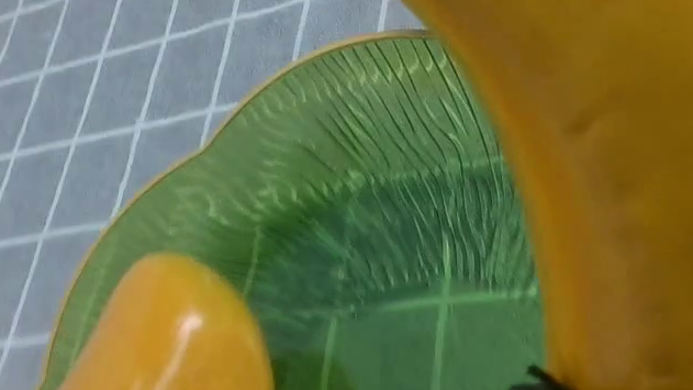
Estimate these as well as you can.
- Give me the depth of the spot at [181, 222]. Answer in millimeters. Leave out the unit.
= 348
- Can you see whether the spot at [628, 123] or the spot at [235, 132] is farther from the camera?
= spot at [235, 132]
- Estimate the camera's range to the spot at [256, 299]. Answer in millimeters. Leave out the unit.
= 345
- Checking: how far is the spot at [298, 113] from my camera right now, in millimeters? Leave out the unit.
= 346
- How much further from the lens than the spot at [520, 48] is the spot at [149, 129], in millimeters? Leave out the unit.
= 369
